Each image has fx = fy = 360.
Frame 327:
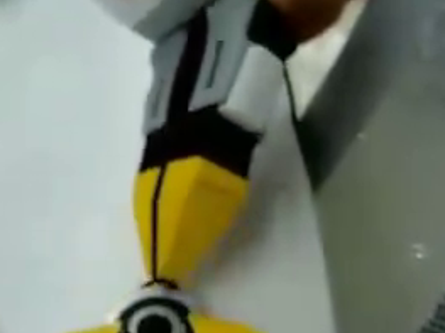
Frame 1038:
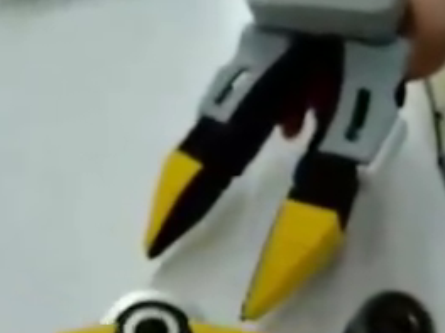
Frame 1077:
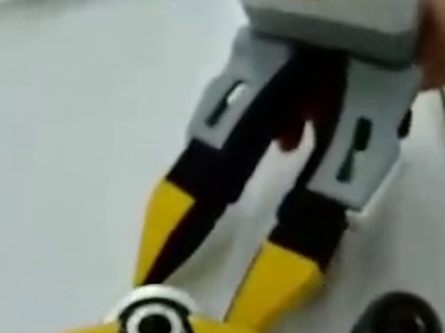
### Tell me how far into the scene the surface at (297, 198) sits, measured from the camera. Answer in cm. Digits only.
12.4

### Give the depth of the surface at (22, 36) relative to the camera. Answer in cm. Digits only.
42.5

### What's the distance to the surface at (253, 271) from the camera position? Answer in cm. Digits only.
12.1

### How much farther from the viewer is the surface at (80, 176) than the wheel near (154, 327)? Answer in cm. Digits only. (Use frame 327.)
8.6

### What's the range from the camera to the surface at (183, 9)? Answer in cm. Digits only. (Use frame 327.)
16.5

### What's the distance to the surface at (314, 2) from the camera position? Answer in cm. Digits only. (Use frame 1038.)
13.7

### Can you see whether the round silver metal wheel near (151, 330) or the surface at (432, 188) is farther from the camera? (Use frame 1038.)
surface at (432, 188)

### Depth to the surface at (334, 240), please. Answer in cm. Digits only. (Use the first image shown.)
21.8

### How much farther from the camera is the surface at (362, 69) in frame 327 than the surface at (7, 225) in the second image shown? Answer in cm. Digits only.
4.7

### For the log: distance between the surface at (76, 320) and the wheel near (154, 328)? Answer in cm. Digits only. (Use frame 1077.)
3.9

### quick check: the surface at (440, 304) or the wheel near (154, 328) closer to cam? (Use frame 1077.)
wheel near (154, 328)

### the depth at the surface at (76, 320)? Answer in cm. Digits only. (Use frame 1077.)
13.7

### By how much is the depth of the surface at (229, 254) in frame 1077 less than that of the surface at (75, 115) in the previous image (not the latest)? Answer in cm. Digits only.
8.9

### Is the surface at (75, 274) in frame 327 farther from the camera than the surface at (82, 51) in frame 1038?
no

